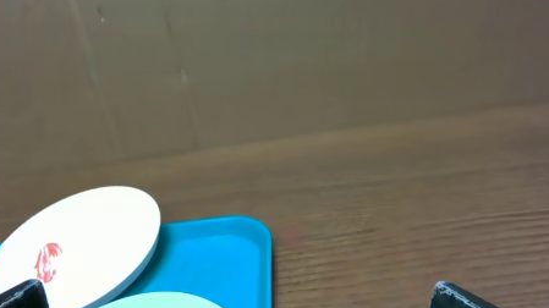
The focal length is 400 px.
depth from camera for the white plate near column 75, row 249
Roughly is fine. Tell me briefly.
16 inches.
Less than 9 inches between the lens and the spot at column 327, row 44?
No
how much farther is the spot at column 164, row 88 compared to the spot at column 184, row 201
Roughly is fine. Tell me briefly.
About 4 inches.
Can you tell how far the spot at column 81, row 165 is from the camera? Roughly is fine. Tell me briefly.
Somewhere near 26 inches.
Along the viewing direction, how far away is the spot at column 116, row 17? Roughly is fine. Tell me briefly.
22 inches or so.
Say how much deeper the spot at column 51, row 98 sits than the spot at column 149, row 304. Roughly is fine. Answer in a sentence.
It's 12 inches farther away.
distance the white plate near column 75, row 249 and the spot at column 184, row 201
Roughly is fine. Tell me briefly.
About 5 inches.
